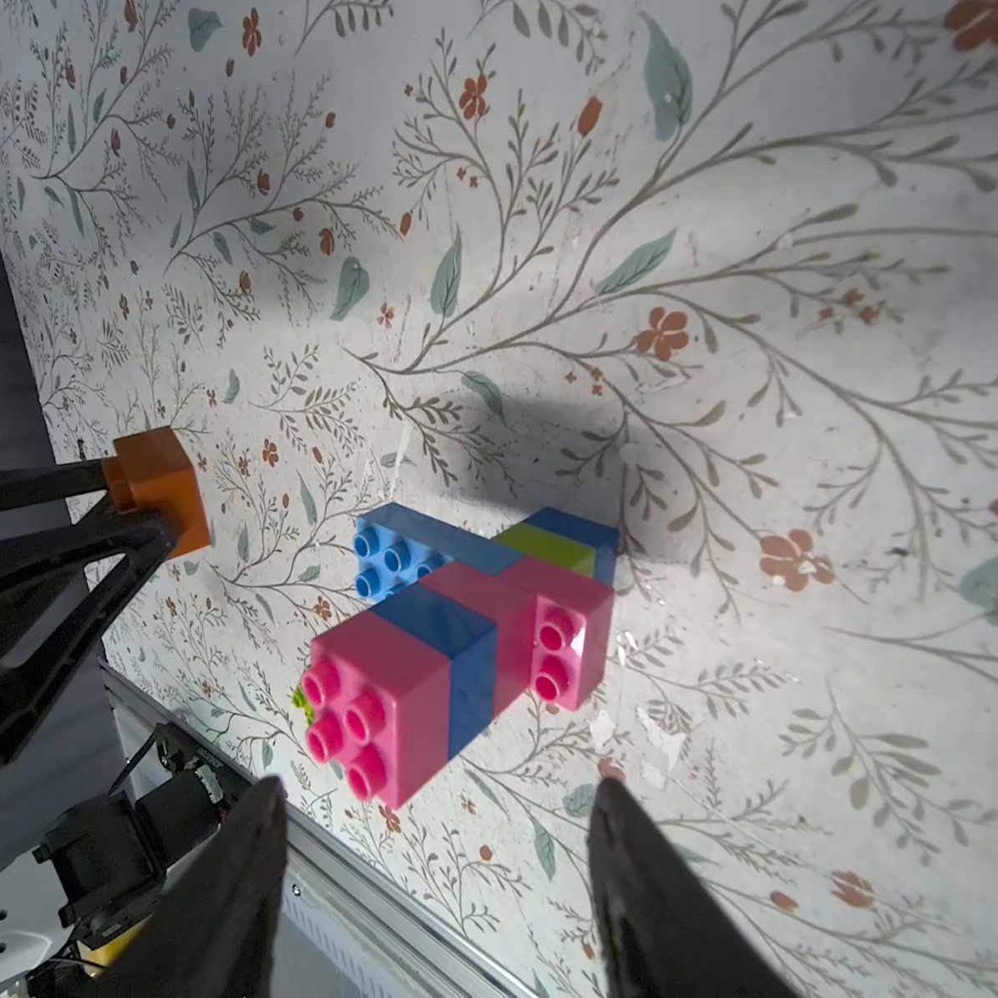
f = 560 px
Give me the side offset to the pink end brick at (376, 684), measured from the fingertips. In millimeters, please. Format: JSON Count right as positive.
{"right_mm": -16}
Tell the distance of the fingers tips to the lime-green brick at (526, 538). In millimeters, please. Format: JSON
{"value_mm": 110}
Report the distance the pink lego brick at (497, 600) lies ahead of the fingertips along the gripper's heading. In millimeters, please. Format: JSON
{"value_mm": 66}
Find the depth of the pink end brick at (376, 684). In millimeters, please. Format: JSON
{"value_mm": 127}
State the lateral offset of the pink lego brick at (497, 600) with respect to the gripper tips. In millimeters, please. Format: JSON Positive means right.
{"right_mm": 14}
